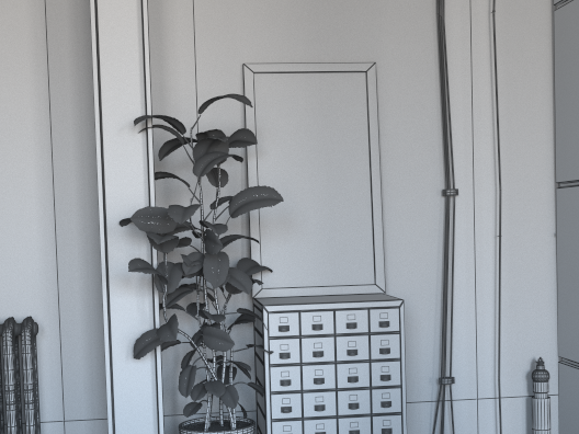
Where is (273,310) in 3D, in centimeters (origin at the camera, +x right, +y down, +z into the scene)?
(-9, 52, 532)

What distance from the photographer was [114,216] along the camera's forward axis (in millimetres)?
5256

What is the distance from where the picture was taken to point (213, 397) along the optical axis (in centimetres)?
595

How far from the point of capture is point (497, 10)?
620cm

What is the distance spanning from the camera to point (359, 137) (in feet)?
19.7

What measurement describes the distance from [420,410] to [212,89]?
239 centimetres

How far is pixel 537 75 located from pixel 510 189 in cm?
74

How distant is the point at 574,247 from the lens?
4.38 meters

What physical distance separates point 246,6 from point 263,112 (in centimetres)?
65

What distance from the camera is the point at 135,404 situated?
5257 mm

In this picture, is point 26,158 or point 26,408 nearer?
point 26,408

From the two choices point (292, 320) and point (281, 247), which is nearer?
point (292, 320)

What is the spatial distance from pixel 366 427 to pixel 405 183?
1596mm

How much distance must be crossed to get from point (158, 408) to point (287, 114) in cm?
195

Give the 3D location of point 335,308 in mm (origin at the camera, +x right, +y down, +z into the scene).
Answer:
(252, 508, 5365)

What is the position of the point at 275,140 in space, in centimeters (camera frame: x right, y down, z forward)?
(-8, -46, 595)

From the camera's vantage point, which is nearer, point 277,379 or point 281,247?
point 277,379

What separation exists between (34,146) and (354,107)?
194 centimetres

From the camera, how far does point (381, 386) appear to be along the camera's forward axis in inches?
212

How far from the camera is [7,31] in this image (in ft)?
19.1

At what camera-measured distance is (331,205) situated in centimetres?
595
